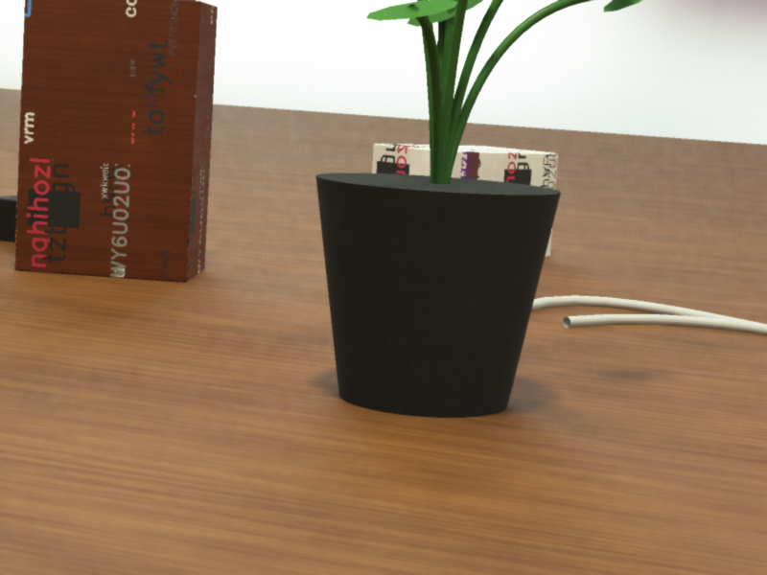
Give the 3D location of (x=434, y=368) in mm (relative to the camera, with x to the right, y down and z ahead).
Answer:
(19, 30, 600)

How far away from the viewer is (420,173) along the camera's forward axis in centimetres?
113.7

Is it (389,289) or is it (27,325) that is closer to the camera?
(389,289)

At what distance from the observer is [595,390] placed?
68.3cm

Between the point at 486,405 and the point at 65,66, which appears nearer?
the point at 486,405

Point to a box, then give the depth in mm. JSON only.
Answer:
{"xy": [115, 137], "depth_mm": 929}

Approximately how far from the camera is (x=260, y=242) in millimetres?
1184

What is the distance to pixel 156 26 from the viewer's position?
920mm

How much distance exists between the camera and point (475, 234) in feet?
1.928

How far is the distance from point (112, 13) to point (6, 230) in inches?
8.86

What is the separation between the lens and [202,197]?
976mm

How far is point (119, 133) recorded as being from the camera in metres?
0.929

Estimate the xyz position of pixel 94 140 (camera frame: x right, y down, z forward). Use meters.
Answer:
(-0.166, -0.084, 0.930)

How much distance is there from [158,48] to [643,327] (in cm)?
31.5

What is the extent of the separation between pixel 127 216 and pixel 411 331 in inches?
14.84

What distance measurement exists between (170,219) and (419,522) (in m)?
0.503

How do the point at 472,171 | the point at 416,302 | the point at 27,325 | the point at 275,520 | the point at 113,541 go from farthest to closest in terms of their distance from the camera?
1. the point at 472,171
2. the point at 27,325
3. the point at 416,302
4. the point at 275,520
5. the point at 113,541

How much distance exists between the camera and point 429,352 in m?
0.599
